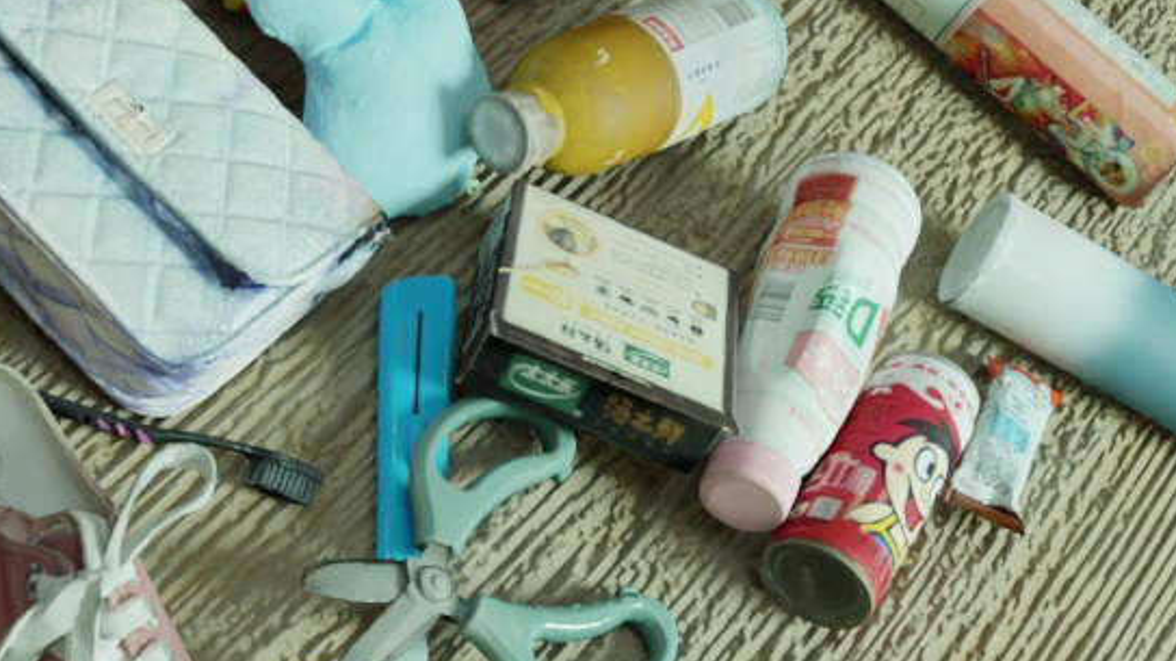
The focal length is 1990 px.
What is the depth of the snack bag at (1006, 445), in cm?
94.7
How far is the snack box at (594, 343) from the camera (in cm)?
85.2
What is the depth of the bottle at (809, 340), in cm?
90.2
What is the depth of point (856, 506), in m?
0.859
